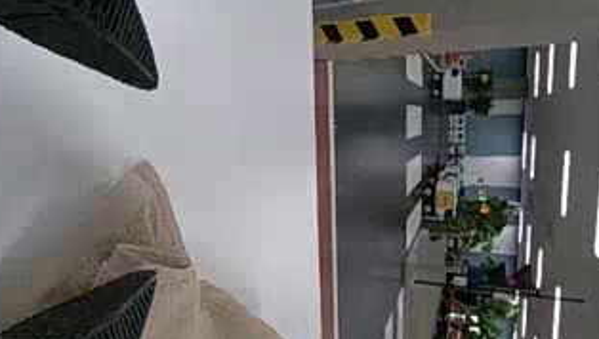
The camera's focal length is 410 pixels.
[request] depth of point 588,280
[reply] 6007 millimeters
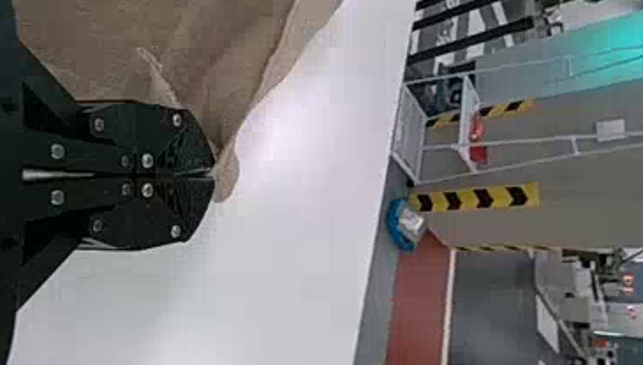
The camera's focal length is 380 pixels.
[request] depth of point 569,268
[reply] 5633 millimeters
